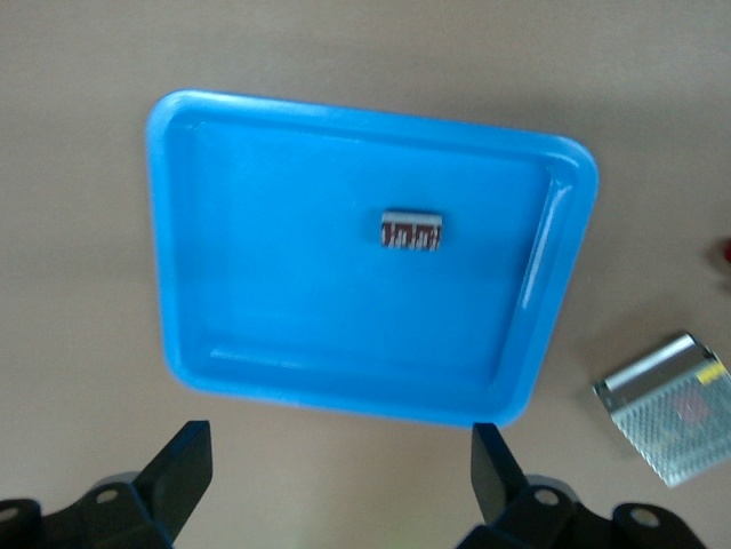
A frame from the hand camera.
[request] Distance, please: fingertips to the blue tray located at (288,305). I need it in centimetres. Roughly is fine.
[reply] 25
